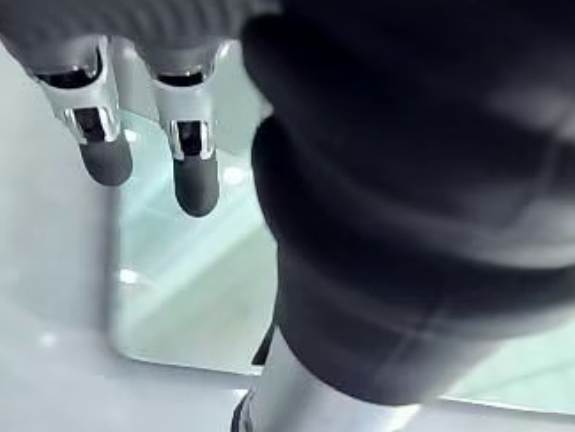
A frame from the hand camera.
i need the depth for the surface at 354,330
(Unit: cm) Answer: 7.7 centimeters.
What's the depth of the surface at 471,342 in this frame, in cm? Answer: 6.7 centimeters.
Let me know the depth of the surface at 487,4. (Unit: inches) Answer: 1.9 inches.
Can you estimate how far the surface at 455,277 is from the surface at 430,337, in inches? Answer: 0.4 inches.
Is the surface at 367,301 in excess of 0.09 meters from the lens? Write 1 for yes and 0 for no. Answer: 0
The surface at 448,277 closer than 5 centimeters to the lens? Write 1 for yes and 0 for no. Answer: 0
